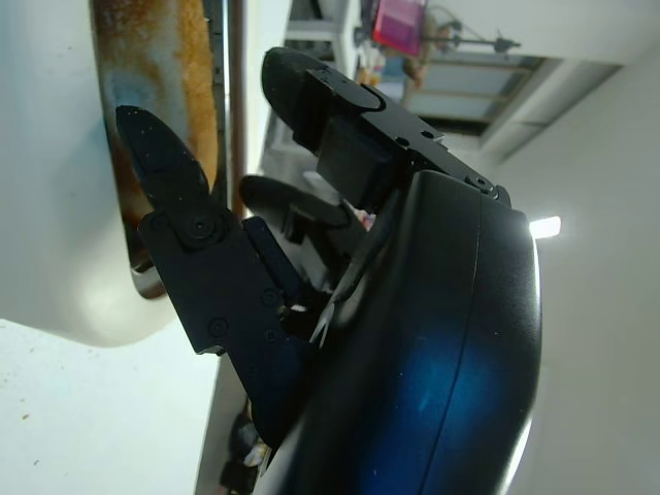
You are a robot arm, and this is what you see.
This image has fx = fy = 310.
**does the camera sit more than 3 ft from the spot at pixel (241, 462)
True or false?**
True

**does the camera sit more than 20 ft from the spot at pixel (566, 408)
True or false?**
False

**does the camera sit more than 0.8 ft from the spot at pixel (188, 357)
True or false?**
True

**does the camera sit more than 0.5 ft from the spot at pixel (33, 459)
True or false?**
True

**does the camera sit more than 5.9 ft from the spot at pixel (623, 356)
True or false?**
True

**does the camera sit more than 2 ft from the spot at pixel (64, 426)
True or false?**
False

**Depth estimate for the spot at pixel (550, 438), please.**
9.2 ft

